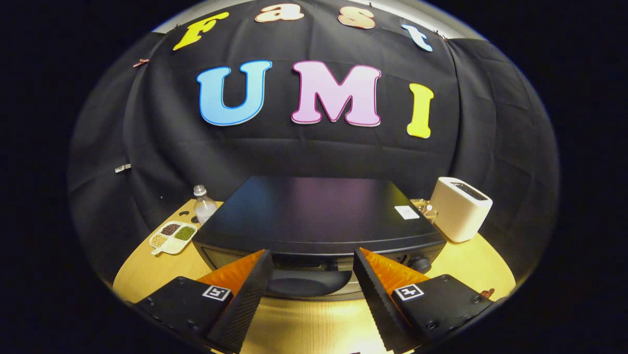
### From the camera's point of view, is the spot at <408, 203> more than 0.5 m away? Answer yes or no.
no

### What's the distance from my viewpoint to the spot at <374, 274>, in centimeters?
9.1

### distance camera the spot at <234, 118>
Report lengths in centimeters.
59.4

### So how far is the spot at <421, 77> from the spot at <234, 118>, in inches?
34.8

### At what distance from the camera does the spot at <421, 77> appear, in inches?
21.9

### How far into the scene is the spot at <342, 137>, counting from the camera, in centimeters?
64.3

